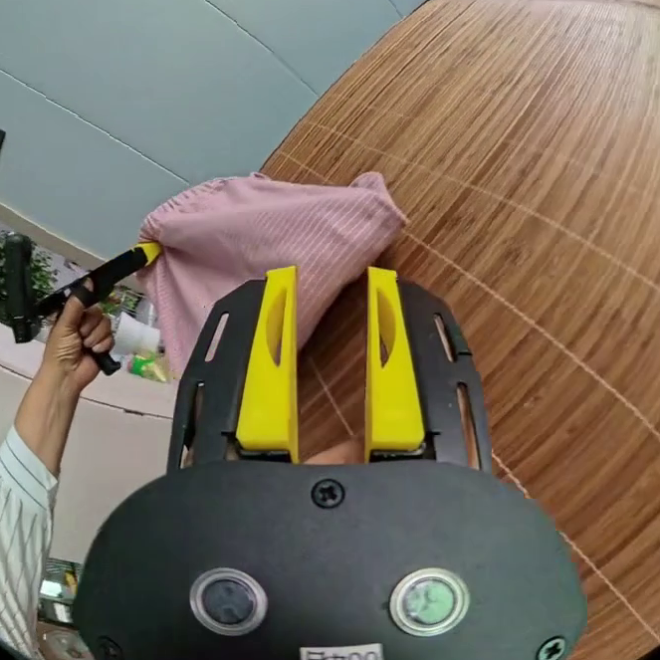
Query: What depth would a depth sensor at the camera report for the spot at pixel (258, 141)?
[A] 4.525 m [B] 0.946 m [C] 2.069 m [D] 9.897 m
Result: B
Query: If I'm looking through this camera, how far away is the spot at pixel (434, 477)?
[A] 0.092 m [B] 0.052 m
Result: B
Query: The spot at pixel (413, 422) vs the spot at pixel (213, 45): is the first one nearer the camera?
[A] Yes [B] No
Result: A
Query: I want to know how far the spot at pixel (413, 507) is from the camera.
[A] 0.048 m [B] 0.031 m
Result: A
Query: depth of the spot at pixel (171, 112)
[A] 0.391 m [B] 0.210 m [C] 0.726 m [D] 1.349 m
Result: C
